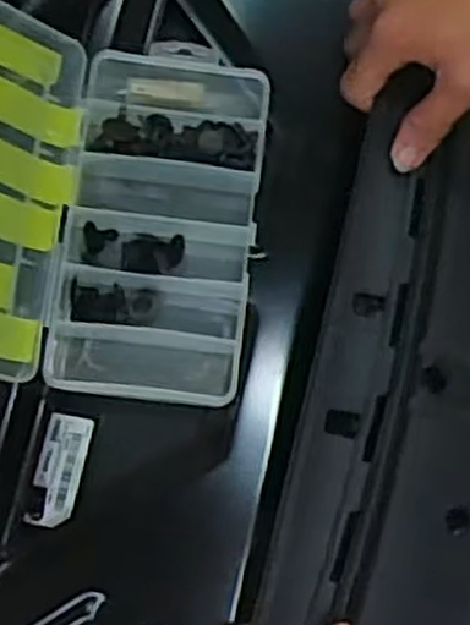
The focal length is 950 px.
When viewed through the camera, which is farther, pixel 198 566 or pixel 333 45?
pixel 333 45

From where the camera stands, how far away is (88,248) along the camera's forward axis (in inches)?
21.53

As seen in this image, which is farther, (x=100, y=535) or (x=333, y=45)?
(x=333, y=45)

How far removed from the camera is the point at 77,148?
541 mm

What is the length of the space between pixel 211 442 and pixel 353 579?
11.6 cm

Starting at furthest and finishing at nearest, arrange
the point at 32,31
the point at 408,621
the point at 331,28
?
the point at 331,28
the point at 32,31
the point at 408,621

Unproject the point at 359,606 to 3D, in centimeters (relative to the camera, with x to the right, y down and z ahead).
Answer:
(6.4, 15.0, 48.4)

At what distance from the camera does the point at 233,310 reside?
0.547 m

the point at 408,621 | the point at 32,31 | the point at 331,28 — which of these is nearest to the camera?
the point at 408,621

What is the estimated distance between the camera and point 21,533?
0.525 metres

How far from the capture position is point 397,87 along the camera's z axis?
20.62 inches

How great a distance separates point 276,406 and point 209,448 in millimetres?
47

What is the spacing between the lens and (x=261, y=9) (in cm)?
61.1

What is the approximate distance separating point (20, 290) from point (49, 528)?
0.134 metres

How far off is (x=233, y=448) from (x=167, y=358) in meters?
0.067

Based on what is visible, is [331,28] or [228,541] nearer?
[228,541]

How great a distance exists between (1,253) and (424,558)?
10.85 inches

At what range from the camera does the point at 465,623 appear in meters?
0.489

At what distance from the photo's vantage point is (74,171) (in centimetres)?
53.9

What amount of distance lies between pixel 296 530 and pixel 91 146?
9.64 inches

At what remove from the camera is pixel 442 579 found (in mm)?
495

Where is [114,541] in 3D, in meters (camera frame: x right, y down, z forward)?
(-0.066, 0.126, 0.523)

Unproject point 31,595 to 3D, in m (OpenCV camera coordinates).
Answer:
(-0.108, 0.150, 0.506)
